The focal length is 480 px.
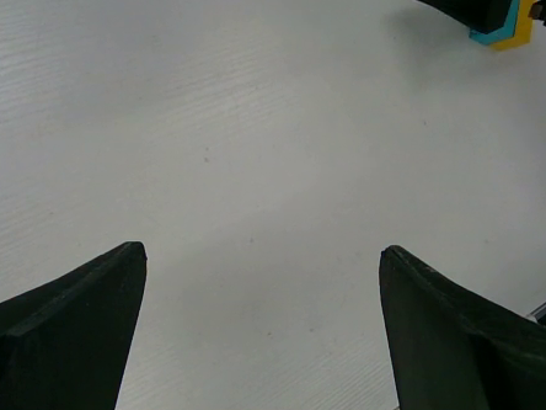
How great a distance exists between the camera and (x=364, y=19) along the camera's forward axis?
382 mm

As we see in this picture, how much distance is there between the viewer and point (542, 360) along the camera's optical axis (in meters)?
0.062

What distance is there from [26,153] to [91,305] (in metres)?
0.225

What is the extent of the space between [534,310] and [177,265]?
1.184ft

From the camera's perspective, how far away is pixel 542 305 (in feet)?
1.570

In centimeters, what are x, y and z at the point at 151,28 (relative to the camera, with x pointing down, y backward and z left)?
(-11.8, -32.0, 8.1)

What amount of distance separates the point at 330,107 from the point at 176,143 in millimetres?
124

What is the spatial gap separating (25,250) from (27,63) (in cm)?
11.5

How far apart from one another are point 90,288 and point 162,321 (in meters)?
0.237

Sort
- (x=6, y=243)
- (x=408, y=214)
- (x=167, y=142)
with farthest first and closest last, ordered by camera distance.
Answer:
(x=408, y=214) → (x=167, y=142) → (x=6, y=243)

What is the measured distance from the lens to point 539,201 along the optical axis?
1.539ft

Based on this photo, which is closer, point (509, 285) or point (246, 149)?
point (246, 149)

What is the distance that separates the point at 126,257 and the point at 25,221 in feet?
0.657

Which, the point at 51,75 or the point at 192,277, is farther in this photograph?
the point at 192,277

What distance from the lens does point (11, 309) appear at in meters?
0.093

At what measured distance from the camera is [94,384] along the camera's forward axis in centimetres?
11.1

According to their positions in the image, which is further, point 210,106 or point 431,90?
point 431,90

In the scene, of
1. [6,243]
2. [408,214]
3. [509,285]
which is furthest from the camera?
[509,285]

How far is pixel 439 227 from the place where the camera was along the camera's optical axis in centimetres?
42.3

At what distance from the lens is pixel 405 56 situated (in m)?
0.399

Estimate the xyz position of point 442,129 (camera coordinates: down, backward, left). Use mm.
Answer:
(-66, -418, -148)

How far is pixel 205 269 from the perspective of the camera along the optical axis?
0.344 metres

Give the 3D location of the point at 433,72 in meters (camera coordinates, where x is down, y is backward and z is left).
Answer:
(-0.114, -0.411, -0.138)
